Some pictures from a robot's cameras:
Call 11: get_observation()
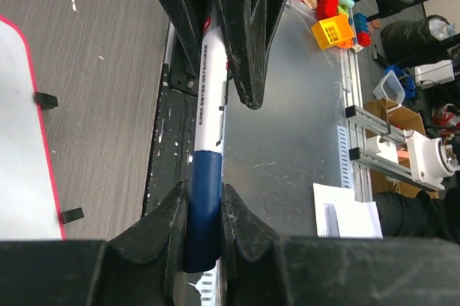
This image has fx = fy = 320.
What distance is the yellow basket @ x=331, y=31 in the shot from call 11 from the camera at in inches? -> around 32.6 inches
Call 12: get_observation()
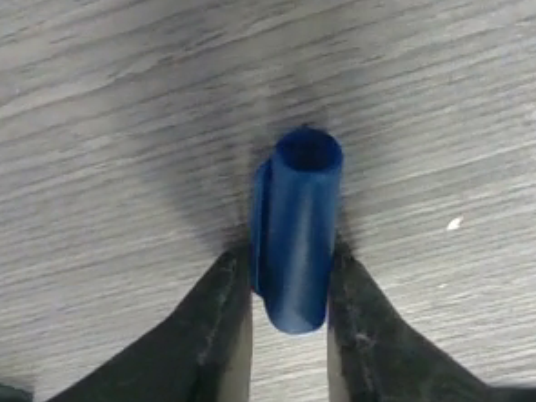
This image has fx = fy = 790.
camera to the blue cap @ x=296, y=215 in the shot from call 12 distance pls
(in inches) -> around 5.0 inches
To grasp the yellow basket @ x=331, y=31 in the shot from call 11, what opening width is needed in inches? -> around 2.7 inches
